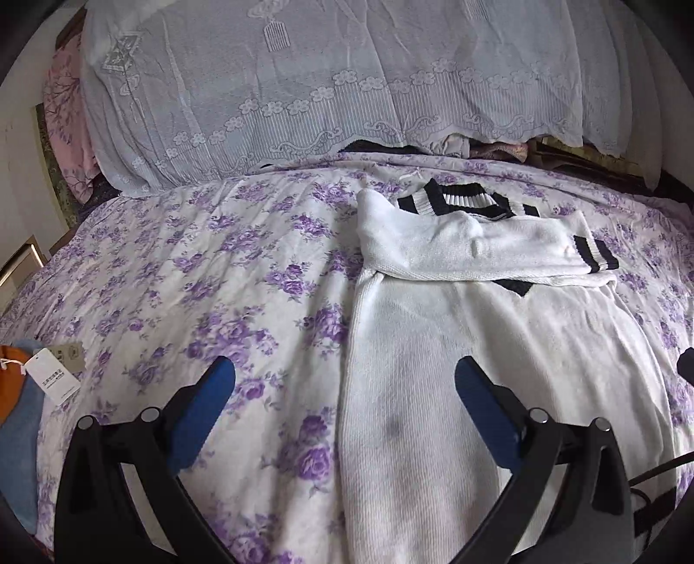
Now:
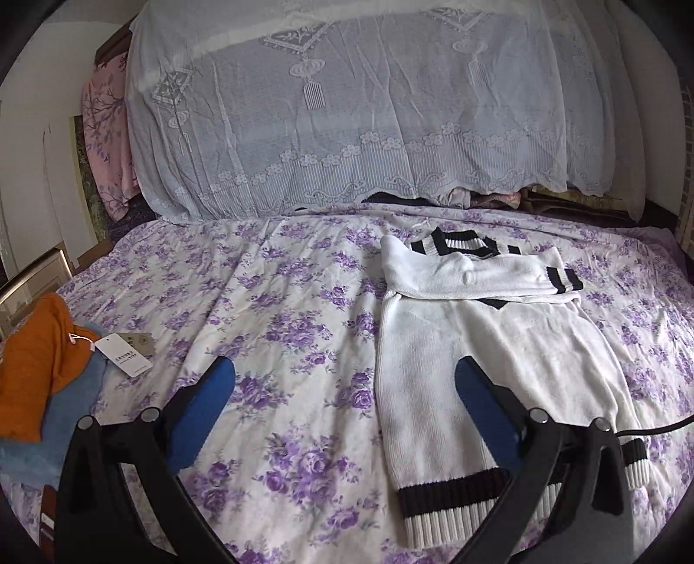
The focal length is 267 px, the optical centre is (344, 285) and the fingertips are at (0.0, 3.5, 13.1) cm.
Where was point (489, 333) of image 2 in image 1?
[514, 338]
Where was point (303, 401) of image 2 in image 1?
[229, 463]
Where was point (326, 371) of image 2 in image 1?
[266, 408]
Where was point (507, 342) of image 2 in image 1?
[540, 353]
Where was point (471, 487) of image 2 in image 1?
out of view
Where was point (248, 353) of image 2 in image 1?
[164, 377]
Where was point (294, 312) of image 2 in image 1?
[228, 309]
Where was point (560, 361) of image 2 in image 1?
[606, 382]
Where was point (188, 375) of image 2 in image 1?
[102, 405]
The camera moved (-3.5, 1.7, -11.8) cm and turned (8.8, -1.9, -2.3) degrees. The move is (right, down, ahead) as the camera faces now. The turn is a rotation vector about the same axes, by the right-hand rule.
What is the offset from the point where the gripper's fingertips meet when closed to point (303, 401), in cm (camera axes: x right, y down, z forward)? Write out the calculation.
Match in image 1: (229, 463)
Lens distortion: too large to triangulate
Depth ≈ 23.0 cm
Right of the camera ≈ -3.8 cm
Down from the camera ≈ 10.9 cm
Offset = (right, down, depth) − fingertips = (-3.8, 10.9, 23.0) − (0.0, 3.5, 13.1) = (-3.8, 7.4, 9.9) cm
Between the fingers? no
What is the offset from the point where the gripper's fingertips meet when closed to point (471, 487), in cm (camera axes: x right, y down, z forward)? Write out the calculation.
Match in image 1: out of view, so can't triangulate
Depth ≈ 13.9 cm
Right of the camera ≈ 9.5 cm
Down from the camera ≈ 15.1 cm
Offset = (right, down, depth) − fingertips = (9.5, 15.1, 13.9) − (0.0, 3.5, 13.1) = (9.5, 11.6, 0.8) cm
Between the fingers? no
